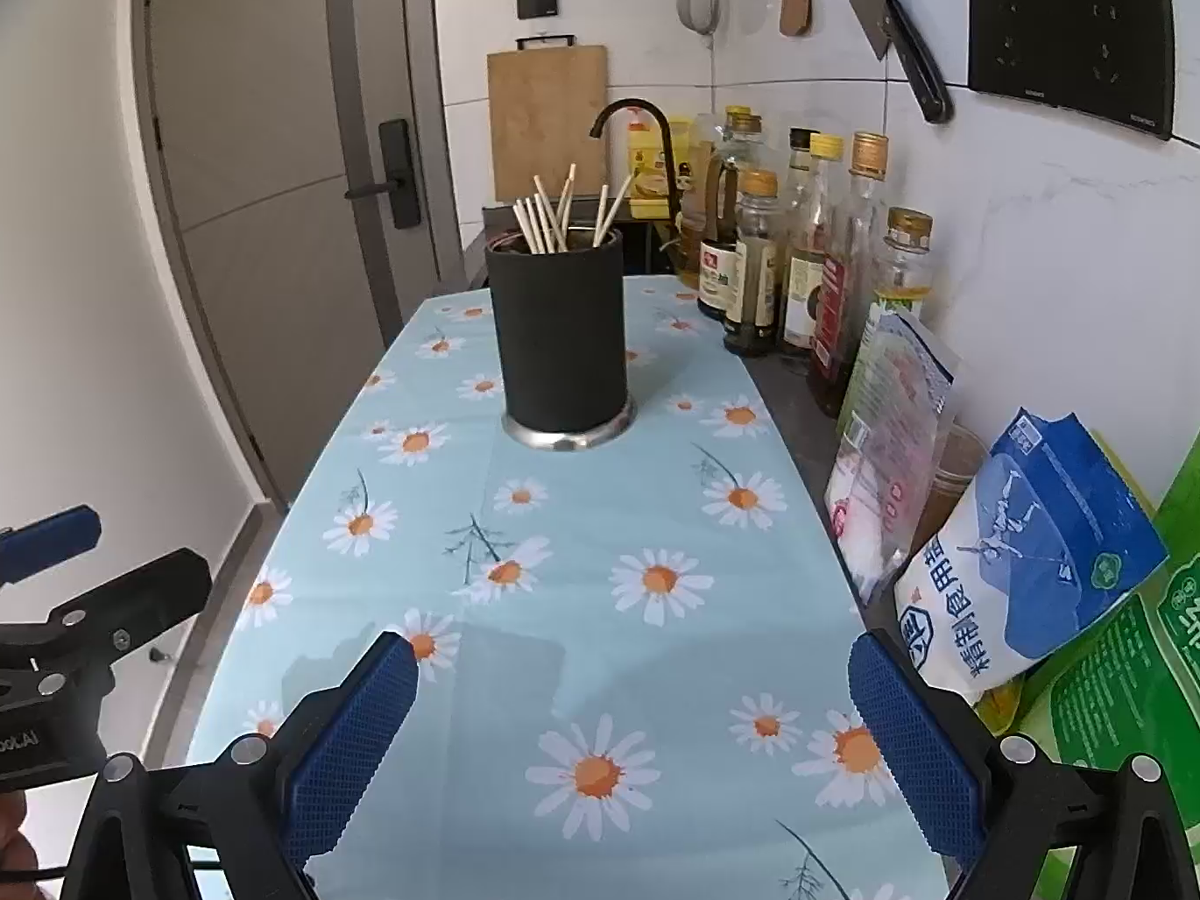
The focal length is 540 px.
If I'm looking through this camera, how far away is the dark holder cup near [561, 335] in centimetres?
about 38.4 centimeters
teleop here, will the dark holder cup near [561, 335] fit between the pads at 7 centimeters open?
no
